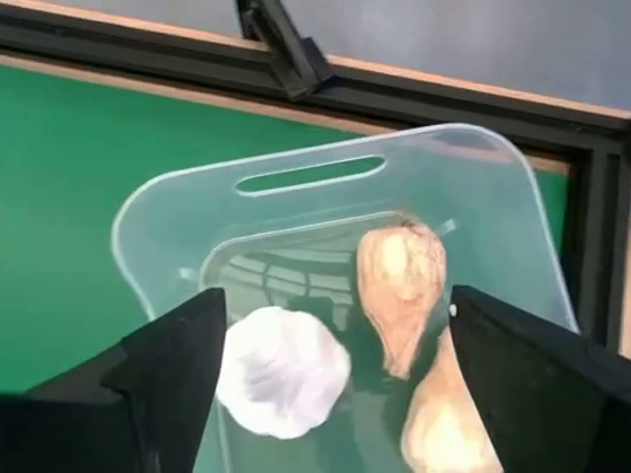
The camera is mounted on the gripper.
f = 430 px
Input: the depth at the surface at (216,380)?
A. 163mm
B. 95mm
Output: B
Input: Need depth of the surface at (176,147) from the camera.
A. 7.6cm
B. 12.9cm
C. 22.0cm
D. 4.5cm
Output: C
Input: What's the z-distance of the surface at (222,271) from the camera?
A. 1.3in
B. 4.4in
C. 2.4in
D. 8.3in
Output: D
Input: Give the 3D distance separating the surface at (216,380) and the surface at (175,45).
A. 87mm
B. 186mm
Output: B
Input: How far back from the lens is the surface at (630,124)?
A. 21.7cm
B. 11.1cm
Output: A
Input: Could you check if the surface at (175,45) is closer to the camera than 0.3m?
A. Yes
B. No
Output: A
